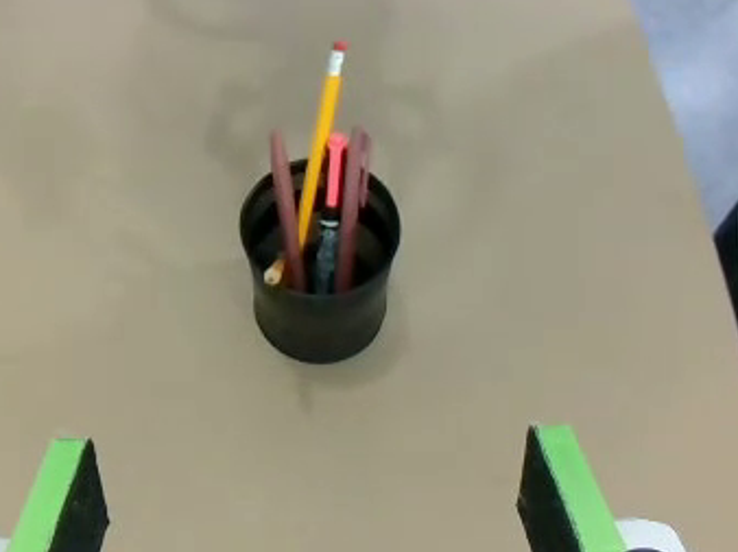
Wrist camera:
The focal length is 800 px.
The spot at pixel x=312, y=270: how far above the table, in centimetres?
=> 5.5
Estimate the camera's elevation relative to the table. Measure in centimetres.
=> 45.1
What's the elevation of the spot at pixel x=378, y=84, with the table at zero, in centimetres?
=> 0.0
